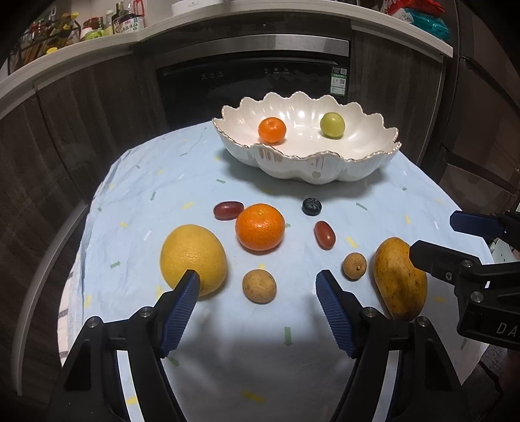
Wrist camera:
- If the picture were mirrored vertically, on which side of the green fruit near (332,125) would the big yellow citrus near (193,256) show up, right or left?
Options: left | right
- left
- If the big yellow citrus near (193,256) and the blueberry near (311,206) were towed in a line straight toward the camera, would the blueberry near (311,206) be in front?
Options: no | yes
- no
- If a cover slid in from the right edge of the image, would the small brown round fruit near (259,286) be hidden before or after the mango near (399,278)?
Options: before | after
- after
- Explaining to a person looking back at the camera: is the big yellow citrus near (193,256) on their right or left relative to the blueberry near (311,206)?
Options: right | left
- right
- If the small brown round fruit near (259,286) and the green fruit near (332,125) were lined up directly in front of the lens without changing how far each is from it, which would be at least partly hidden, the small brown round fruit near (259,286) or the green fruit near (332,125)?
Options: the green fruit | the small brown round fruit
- the green fruit
